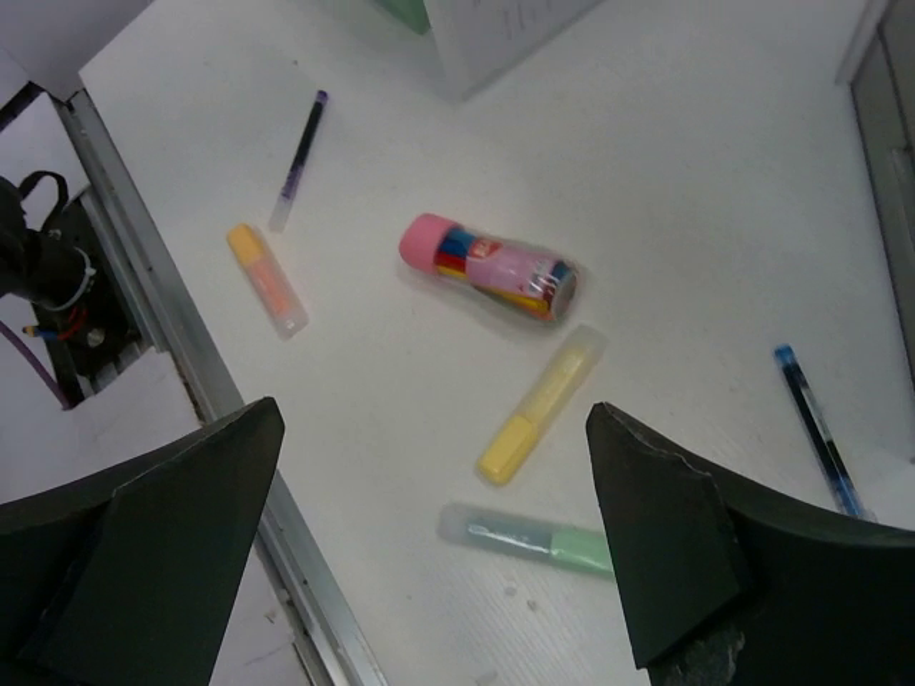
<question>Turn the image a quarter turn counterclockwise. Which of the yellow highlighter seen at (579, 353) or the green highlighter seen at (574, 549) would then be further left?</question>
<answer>the yellow highlighter</answer>
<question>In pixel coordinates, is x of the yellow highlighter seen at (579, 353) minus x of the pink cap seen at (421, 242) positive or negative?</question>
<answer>positive</answer>
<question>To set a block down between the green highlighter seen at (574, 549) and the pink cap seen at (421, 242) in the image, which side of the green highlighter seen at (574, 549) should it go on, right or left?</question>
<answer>left</answer>
